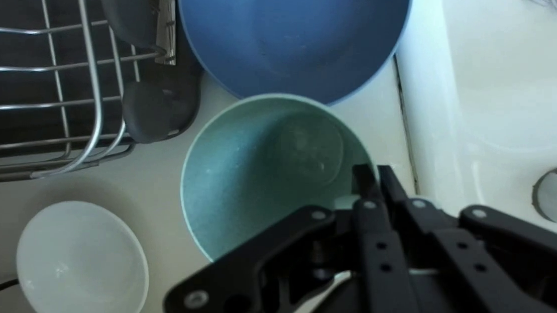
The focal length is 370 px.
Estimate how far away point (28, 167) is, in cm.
28.7
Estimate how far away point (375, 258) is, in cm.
9.2
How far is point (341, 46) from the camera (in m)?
0.317
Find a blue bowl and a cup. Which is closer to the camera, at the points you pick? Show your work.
Blue bowl: at (292, 28), depth ~ 32.7 cm
Cup: at (239, 167), depth ~ 22.0 cm
Compare the depths: 22.0 < 32.7
Closer to the camera: cup
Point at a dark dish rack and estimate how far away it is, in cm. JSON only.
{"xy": [60, 63], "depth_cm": 30.9}
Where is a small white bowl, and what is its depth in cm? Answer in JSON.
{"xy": [82, 266], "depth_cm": 37.5}
